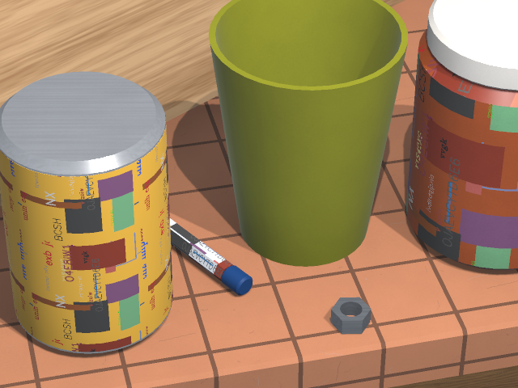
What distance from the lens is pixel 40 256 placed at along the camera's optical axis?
70.1cm

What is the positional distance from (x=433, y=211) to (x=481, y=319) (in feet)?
0.188

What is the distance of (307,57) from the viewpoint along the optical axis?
79.2cm

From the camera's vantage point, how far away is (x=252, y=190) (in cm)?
76.2

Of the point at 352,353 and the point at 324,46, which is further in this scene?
the point at 324,46

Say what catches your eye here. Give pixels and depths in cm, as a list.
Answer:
- nut (350, 309): 75.5 cm
- cup (306, 132): 72.1 cm

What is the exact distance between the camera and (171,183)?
83.5 cm

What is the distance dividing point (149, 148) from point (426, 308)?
0.542 ft

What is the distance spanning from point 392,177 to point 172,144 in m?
0.119

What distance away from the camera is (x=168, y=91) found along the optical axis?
2.847ft

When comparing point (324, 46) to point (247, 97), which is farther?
point (324, 46)

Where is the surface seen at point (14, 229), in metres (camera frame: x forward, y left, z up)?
(0.705, 0.106, -0.016)

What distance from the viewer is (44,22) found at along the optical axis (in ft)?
2.563

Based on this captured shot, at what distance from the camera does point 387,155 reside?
855 millimetres

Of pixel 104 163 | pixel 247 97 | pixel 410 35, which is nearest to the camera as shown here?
pixel 104 163

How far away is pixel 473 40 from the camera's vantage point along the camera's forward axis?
72.2 centimetres

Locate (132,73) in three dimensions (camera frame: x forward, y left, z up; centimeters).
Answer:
(84.1, 6.6, 6.2)

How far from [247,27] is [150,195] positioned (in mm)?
118
